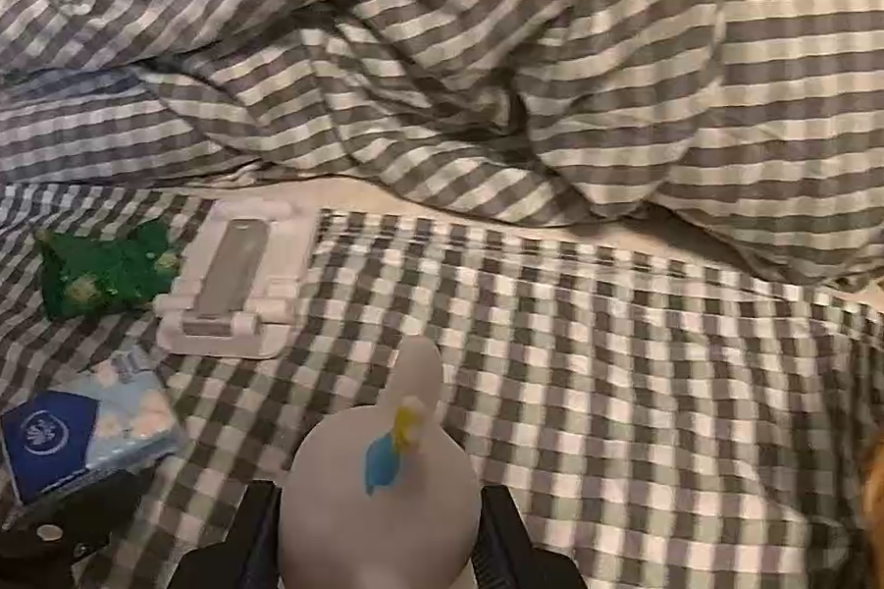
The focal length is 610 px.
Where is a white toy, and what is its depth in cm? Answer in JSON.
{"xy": [379, 519], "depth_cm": 9.9}
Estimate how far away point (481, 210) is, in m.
0.314
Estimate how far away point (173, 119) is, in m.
0.330
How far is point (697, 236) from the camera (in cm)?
27.9
